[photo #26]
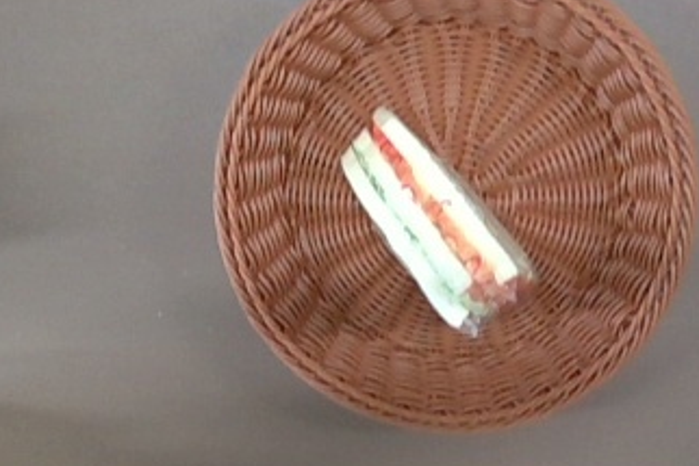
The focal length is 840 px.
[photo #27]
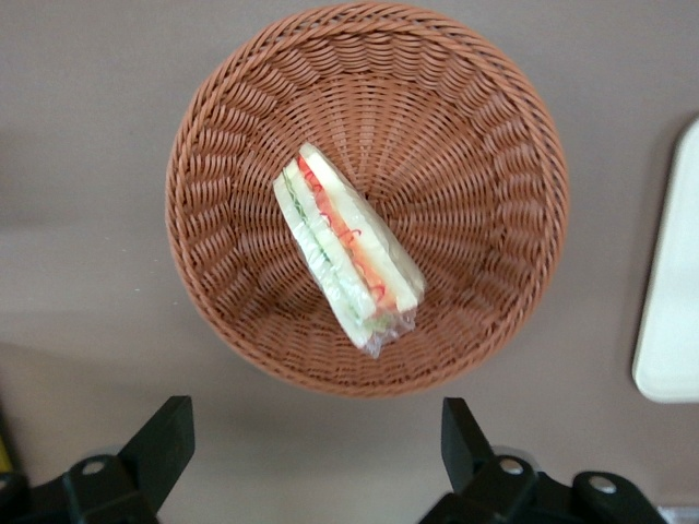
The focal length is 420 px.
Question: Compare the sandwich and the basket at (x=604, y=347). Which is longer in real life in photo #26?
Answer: the basket

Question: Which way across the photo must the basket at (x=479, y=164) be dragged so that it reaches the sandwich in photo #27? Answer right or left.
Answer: left

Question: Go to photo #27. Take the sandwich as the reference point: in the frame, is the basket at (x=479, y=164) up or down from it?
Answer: up

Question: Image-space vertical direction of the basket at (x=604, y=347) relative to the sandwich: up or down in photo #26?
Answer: down

